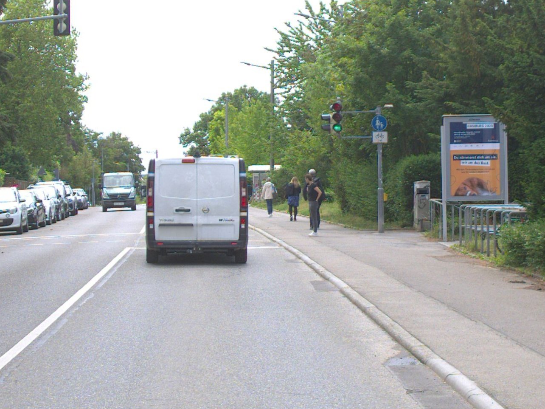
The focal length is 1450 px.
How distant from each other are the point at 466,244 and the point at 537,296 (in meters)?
12.6

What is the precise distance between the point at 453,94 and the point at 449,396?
86.1 feet

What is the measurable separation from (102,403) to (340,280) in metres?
11.8

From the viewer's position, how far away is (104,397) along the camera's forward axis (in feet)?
33.3

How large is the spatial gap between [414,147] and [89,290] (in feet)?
89.6

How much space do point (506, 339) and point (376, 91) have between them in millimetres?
30346

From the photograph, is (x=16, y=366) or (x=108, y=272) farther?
(x=108, y=272)

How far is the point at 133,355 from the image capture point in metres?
12.6

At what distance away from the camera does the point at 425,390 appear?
10.6m

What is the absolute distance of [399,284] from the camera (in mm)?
20144

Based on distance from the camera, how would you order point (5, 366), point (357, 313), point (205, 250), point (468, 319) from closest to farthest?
point (5, 366)
point (468, 319)
point (357, 313)
point (205, 250)

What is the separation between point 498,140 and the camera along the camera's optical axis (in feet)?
111

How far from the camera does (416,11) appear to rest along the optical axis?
42.0m

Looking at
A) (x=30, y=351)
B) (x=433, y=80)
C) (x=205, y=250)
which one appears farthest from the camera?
(x=433, y=80)

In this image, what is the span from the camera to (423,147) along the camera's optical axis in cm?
4404

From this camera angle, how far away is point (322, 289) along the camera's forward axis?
1982cm

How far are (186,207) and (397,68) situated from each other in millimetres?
20752

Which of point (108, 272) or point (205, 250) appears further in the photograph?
point (205, 250)

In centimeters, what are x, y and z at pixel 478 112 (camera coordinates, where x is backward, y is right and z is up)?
(-3515, 498, 220)

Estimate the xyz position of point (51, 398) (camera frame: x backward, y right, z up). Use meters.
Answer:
(-10.03, -1.52, -1.33)

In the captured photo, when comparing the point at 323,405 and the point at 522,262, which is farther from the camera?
the point at 522,262

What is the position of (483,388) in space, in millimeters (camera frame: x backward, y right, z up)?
(-10305, 1487, -1288)

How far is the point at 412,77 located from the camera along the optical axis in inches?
1718
